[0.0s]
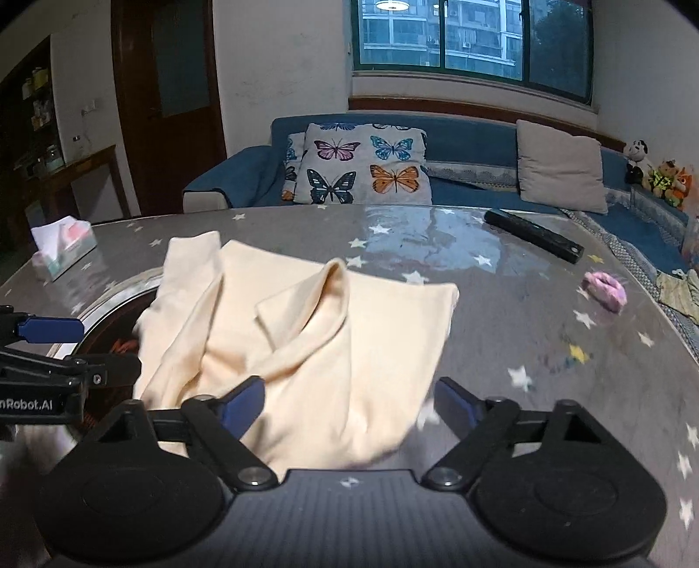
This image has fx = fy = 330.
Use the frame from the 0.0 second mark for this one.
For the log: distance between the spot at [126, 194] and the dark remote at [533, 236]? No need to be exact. ~273 centimetres
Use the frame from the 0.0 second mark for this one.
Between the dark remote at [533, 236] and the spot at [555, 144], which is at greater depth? The spot at [555, 144]
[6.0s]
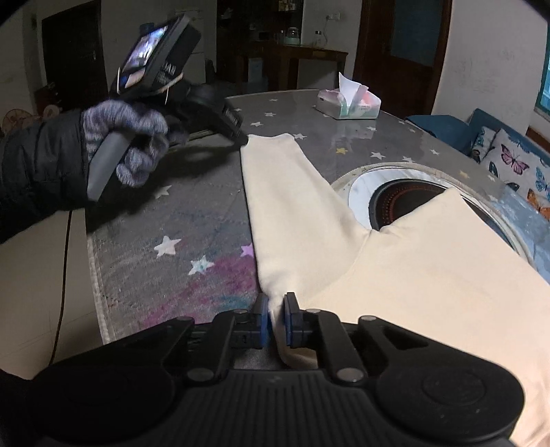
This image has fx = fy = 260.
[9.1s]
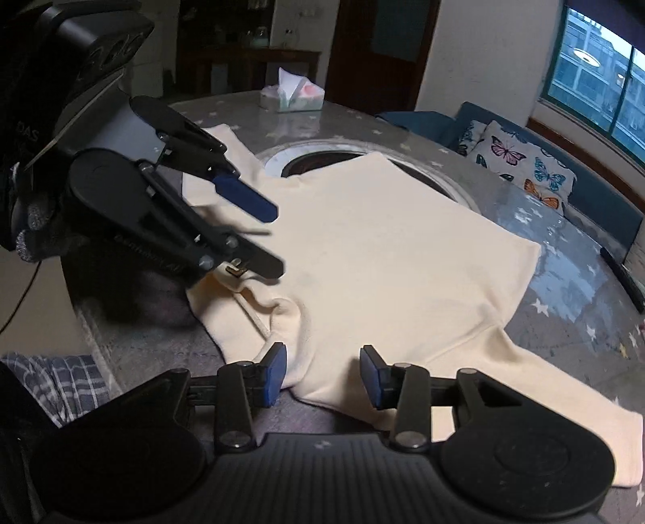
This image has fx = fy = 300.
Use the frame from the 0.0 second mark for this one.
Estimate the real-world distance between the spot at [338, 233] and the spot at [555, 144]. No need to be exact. ~171 centimetres
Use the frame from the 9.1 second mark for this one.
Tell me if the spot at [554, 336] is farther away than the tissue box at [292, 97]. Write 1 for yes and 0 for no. 0
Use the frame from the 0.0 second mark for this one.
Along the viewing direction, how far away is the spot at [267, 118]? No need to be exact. ~171 centimetres
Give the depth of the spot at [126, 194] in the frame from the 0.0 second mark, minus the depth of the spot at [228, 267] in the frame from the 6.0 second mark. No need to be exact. 183 centimetres
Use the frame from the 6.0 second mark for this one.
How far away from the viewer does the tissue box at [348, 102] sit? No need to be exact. ~46 centimetres
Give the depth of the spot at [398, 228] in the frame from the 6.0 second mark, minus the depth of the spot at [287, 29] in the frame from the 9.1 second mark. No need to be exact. -184 centimetres
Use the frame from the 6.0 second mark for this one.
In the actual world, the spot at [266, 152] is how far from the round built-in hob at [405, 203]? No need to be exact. ~20 centimetres
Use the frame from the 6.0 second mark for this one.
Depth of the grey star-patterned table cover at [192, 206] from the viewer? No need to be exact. ~26 centimetres
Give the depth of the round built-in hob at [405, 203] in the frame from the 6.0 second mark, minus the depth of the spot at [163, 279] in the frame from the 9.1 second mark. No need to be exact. 8 centimetres
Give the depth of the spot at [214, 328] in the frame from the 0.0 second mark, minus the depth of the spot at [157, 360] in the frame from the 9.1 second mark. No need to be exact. 12 centimetres
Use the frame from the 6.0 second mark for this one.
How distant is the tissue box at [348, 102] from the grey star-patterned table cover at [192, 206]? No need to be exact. ~40 centimetres
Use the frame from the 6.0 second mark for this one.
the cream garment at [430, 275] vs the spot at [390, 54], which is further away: The spot at [390, 54]
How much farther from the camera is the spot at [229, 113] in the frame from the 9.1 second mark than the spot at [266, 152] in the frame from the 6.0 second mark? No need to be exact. 22 centimetres
